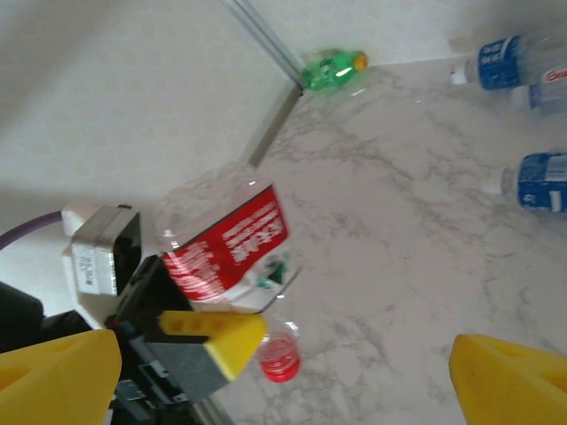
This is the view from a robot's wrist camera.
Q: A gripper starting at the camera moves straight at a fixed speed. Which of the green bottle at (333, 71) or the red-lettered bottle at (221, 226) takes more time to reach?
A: The green bottle
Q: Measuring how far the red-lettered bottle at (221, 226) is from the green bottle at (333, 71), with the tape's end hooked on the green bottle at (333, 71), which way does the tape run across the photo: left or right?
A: Left
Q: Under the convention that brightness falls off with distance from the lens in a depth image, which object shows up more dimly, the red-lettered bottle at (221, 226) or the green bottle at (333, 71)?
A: The green bottle
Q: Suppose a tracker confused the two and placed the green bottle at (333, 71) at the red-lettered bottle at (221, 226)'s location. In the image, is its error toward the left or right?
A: Left
